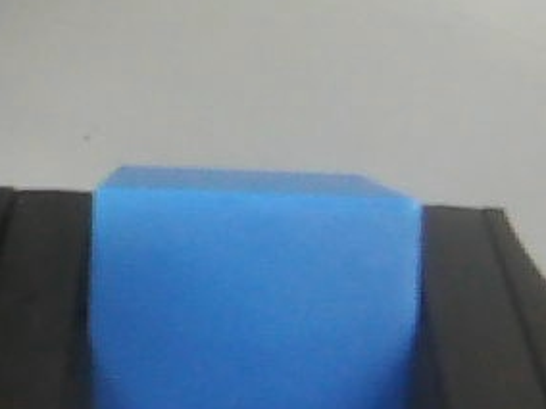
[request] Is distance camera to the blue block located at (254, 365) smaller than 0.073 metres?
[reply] no
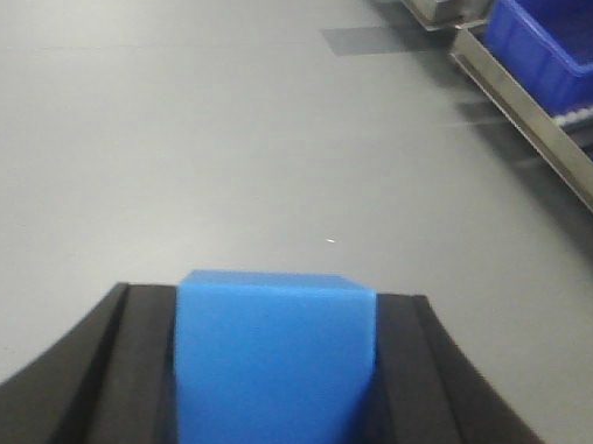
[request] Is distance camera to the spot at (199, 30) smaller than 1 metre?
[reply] no
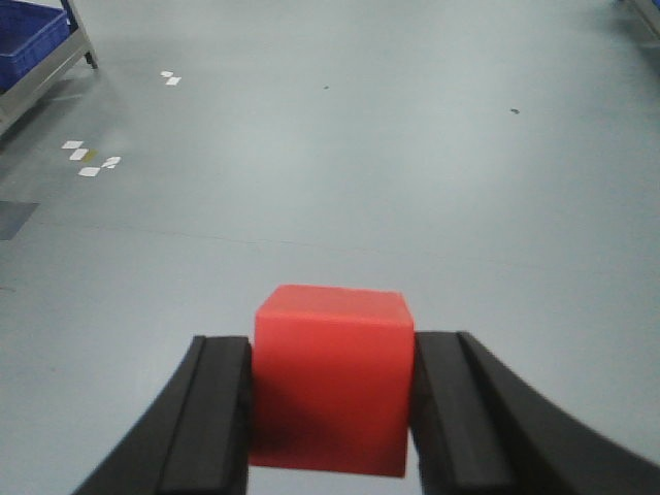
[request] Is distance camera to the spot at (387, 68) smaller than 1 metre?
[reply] no
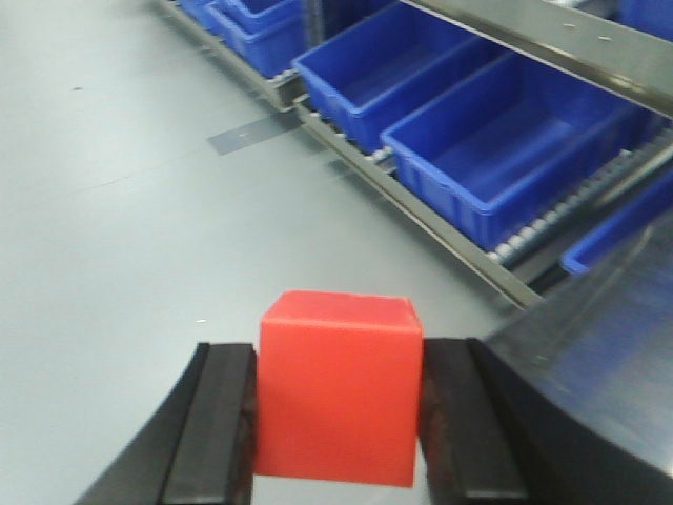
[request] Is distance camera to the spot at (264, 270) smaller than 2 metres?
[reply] yes
